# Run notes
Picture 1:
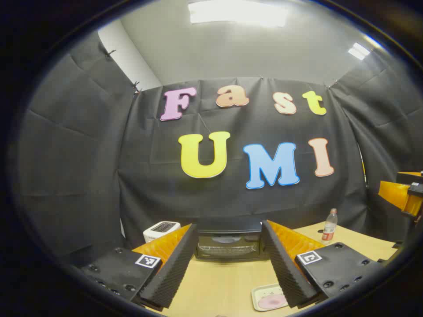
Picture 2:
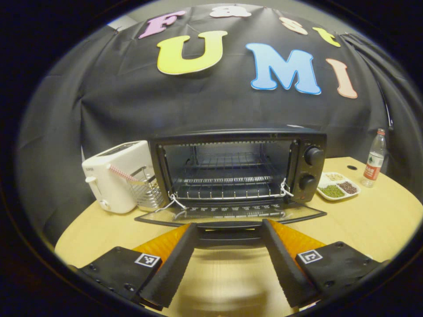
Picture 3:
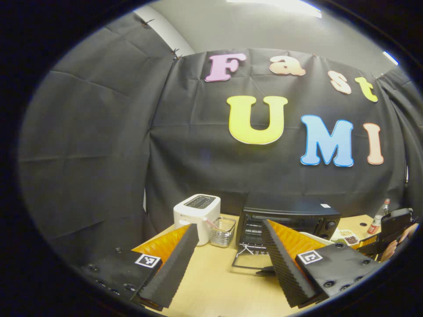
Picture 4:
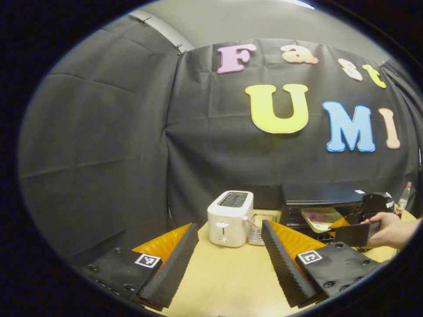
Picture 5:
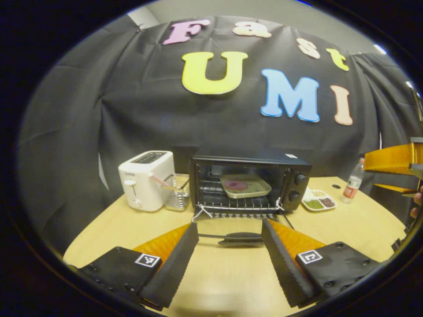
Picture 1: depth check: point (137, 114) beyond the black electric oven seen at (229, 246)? Yep.
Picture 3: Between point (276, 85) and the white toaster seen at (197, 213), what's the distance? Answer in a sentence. The direct distance between point (276, 85) and the white toaster seen at (197, 213) works out to 93.2 cm.
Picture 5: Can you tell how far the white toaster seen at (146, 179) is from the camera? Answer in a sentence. The camera depth at the white toaster seen at (146, 179) is 39.4 cm.
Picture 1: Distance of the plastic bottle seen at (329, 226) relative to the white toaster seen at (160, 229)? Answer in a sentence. Going straight from the white toaster seen at (160, 229) to the plastic bottle seen at (329, 226) covers 85.0 cm.
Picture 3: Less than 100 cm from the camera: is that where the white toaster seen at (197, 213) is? Yep.
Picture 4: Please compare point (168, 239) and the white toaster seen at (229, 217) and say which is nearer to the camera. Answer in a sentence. In the depth comparison of point (168, 239) and the white toaster seen at (229, 217), the closer one is point (168, 239).
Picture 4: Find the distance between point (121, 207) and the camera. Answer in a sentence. The camera sees point (121, 207) at a depth of 52.4 cm.
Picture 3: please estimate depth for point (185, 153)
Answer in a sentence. The picture puts point (185, 153) at a depth of 88.0 cm.
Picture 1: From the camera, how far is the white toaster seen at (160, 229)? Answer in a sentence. The distance from the camera to the white toaster seen at (160, 229) is 60.7 cm.
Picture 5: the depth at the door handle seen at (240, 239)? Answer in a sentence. The depth of the door handle seen at (240, 239) is 29.9 cm.
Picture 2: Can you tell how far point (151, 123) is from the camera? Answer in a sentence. The distance between the camera and point (151, 123) comes out to 59.5 cm.
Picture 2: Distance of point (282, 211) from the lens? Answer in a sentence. Looking through the camera, point (282, 211) is about 27.7 cm away.
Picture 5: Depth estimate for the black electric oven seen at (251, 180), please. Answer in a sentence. The distance between the lens and the black electric oven seen at (251, 180) is 53.6 cm.
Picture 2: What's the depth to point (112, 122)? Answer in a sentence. Point (112, 122) is at a depth of 59.1 cm.
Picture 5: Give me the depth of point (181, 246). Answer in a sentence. Point (181, 246) is at a depth of 9.3 cm.
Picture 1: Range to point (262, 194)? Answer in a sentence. From the lens, point (262, 194) is about 84.5 cm away.
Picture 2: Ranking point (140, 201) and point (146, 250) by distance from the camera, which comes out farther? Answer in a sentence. Of point (140, 201) and point (146, 250), the one farther from the camera is point (140, 201).
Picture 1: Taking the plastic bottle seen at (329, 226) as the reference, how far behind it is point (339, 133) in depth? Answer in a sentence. The range offset of point (339, 133) beyond the plastic bottle seen at (329, 226) is 41.7 cm.
